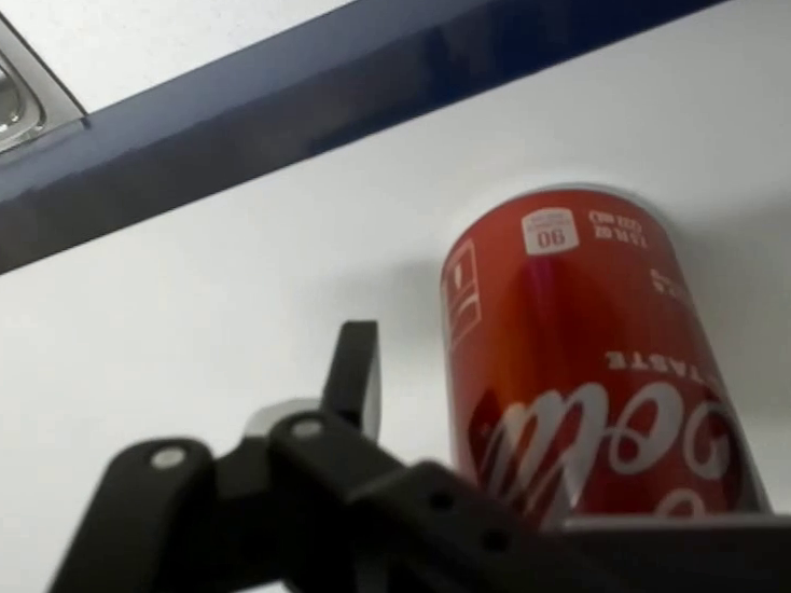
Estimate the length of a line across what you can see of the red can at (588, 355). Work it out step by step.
Physical size ≈ 5.2 cm
Edges: (448, 367), (708, 346)
Apparent size = √((708 - 448)² + (367 - 346)²) = 261 px
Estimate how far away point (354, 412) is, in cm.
12.7
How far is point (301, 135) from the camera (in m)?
0.178
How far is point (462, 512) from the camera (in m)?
0.088
